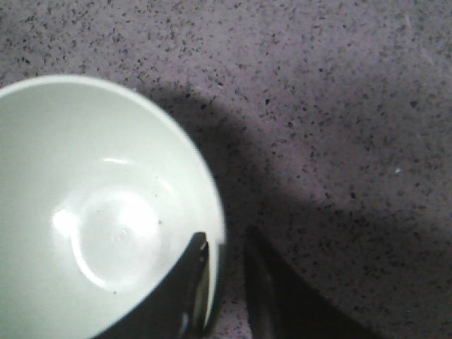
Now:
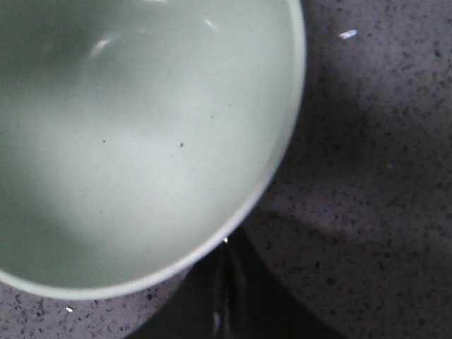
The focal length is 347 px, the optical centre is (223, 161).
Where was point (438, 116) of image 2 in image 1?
[352, 251]
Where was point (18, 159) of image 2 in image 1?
out of view
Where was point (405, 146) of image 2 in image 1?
[327, 276]
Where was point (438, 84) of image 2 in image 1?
[353, 224]
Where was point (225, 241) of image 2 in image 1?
on the gripper
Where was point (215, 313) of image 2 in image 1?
on the gripper
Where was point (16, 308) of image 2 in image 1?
out of view
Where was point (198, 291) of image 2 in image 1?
on the gripper
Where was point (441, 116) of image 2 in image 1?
[355, 251]
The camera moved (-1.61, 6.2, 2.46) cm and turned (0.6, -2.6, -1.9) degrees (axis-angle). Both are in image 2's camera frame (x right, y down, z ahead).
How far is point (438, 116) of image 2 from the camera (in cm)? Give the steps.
In image 1: (352, 251)
Lens distortion: small
With the camera's turn undone = (352, 251) rotated by (-0.6, 2.6, 1.9) degrees = (367, 261)
Disparity in y = 261 − 116 = 145 px
Pixels from centre = 261 − 161 = 100 px
Depth = (focal length × move down − pixels from centre × move ahead) ÷ disparity = (347 × 6.2 − 100 × 2.46) ÷ 145 = (2151.4 − 246) ÷ 145 = 1905.4 ÷ 145 = 13.1 cm
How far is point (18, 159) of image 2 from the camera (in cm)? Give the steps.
In image 1: out of view, so can't triangulate
Depth by eye ≈ 13.5 cm
